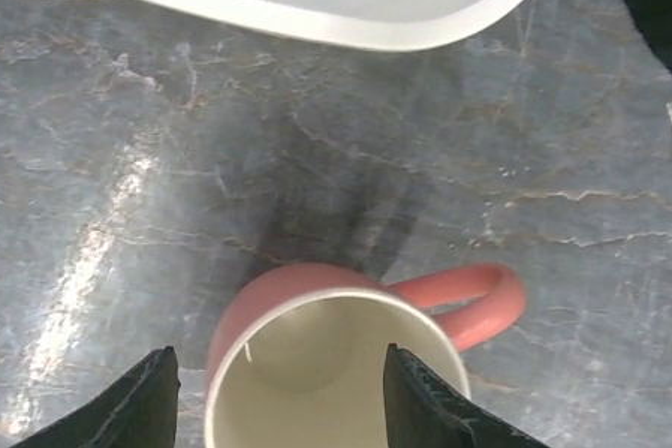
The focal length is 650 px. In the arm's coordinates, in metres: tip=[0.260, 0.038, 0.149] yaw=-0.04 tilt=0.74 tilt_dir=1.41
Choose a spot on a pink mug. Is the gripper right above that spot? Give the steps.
Pink mug: pixel (313, 322)
Going straight down, the gripper lands at: (266, 323)
Gap right in the image ≈ 0.029 m
Gap up in the image ≈ -0.019 m
Image right, in the arm's axes = (cos(yaw), sin(yaw)) = (cos(-0.04), sin(-0.04)) = (0.999, -0.040)
Image up, in the arm's axes = (-sin(yaw), cos(yaw)) = (0.040, 0.999)
Move = gap right · image right + gap up · image up = 0.029 · (0.999, -0.040) + (-0.019) · (0.040, 0.999) = (0.028, -0.020) m
New position = tip + move = (0.260, 0.038) + (0.028, -0.020) = (0.288, 0.018) m
Length of the move = √(0.028² + (-0.020)²) = 0.034 m
Lined up (within 0.02 m)? 0.034 ≥ 0.02, so no
